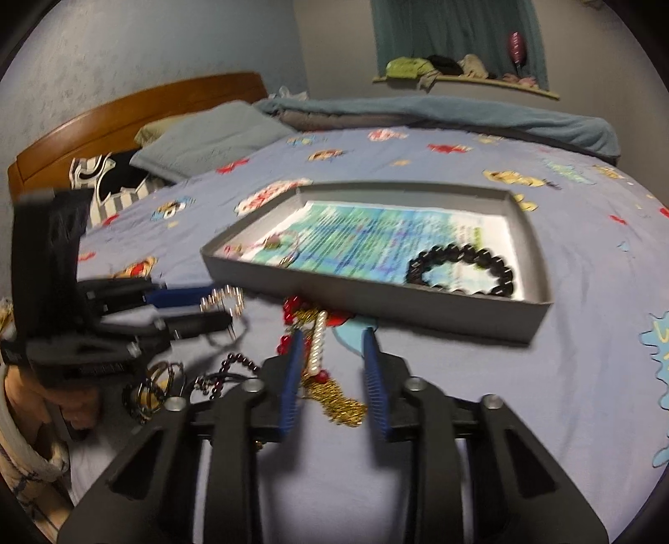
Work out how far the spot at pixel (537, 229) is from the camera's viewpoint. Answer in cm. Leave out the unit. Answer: 21.8
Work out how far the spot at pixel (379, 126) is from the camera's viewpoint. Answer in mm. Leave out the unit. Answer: 981
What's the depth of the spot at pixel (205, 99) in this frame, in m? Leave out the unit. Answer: 1.126
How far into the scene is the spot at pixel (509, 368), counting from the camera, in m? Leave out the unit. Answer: 0.116
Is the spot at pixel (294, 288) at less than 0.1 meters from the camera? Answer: No
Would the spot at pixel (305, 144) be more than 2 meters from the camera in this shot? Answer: No
